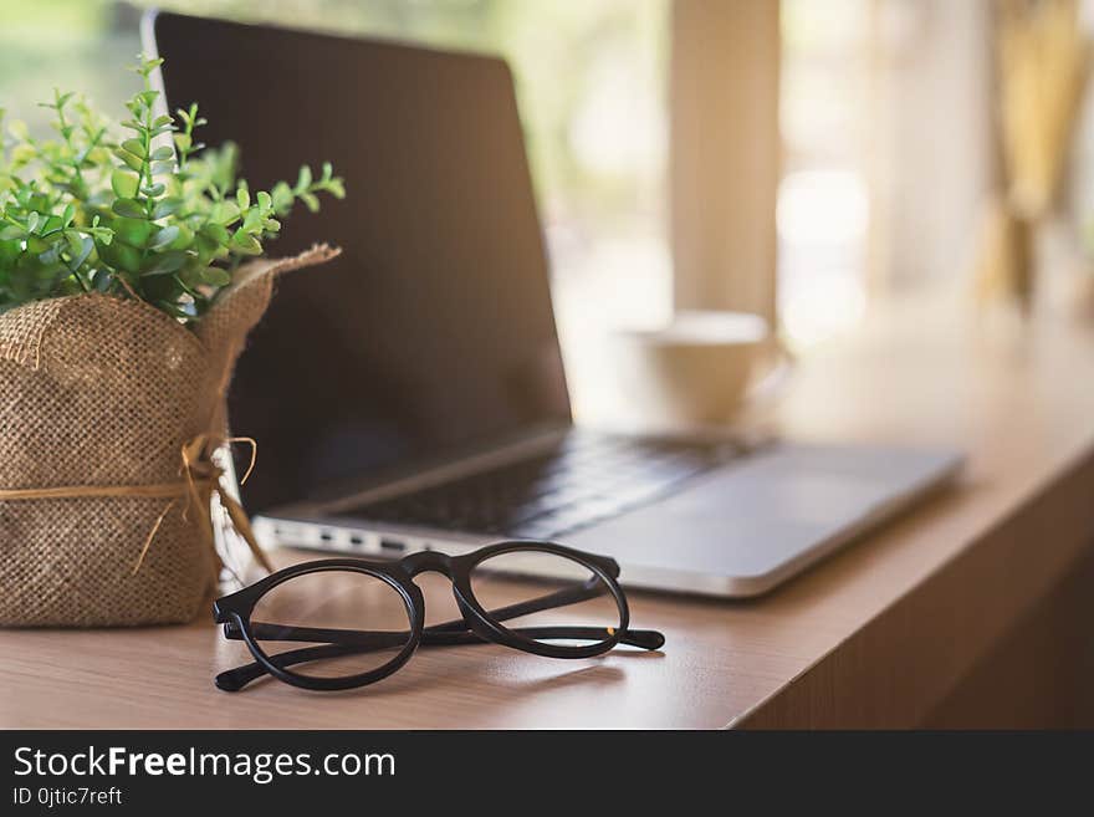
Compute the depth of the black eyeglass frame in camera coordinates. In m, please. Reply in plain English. 0.679 metres or so.
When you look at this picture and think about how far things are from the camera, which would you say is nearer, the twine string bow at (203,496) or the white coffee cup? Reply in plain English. That would be the twine string bow.
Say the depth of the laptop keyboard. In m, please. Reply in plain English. Looks like 0.895 metres.
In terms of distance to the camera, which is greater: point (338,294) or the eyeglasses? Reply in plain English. Point (338,294).
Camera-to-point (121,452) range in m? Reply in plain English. Depth: 0.706 metres.
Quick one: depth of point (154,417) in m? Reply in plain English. Its depth is about 0.709 metres.
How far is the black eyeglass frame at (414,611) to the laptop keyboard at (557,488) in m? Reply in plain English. I'd say 0.224 metres.
